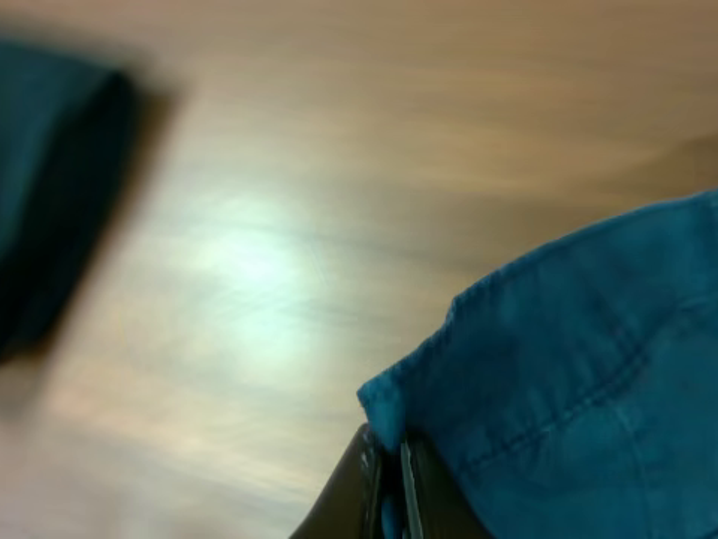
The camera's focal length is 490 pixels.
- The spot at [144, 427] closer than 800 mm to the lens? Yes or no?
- Yes.
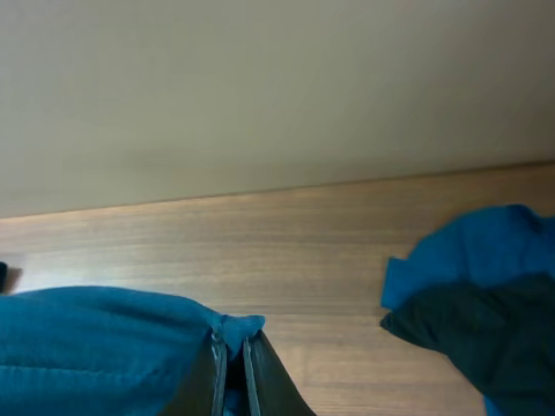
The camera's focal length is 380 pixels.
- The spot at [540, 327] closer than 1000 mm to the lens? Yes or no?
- Yes.
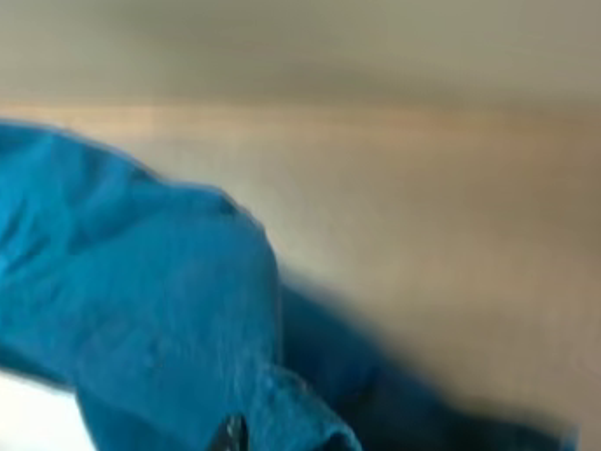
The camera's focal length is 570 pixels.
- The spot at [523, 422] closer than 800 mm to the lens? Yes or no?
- Yes.
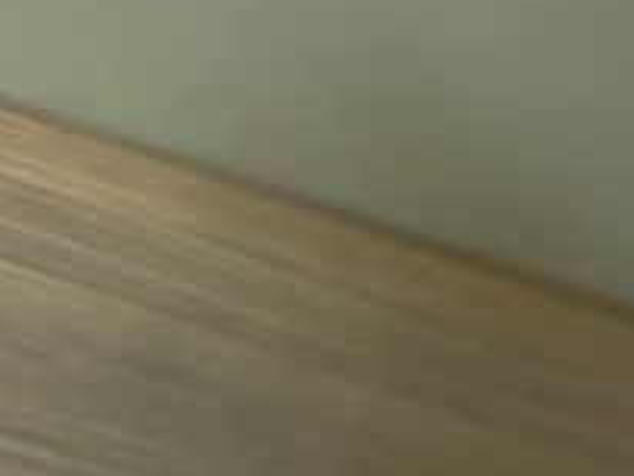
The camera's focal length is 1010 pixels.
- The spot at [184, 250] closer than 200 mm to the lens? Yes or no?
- No.
